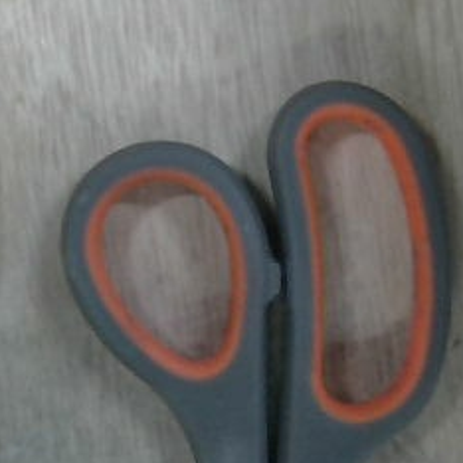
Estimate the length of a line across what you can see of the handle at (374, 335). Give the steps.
Real span ≈ 3.3 cm
Edge pixels: (287, 336), (445, 335)
Span in the image = √((445 - 287)² + (336 - 335)²) = 158 px
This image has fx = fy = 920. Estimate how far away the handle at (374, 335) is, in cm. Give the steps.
Distance = focal length × real span / span in the image = 920 × 3.3 / 158 = 19.2 cm
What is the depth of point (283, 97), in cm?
18.9
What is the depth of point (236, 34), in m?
0.187
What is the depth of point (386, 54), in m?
0.188
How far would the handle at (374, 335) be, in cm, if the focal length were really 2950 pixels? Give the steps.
Distance = focal length × real span / span in the image = 2950 × 3.3 / 158 = 61.6 cm
